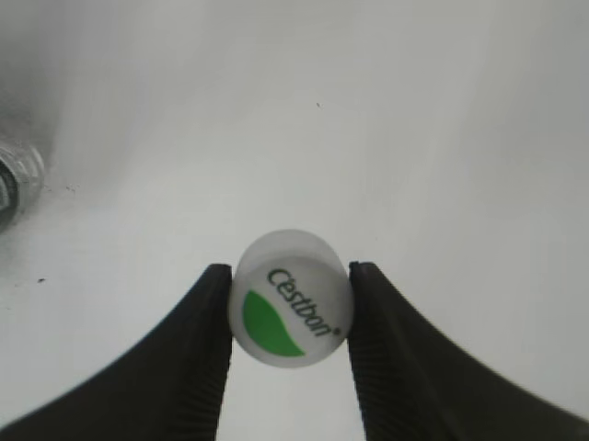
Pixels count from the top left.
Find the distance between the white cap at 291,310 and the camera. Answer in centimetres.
About 10.1 centimetres.

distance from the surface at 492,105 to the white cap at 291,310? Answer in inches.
About 8.4 inches.

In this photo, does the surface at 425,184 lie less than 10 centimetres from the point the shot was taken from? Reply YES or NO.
NO.

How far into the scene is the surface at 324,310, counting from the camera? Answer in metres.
About 0.102 metres.

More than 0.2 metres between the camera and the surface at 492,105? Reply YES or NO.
YES.

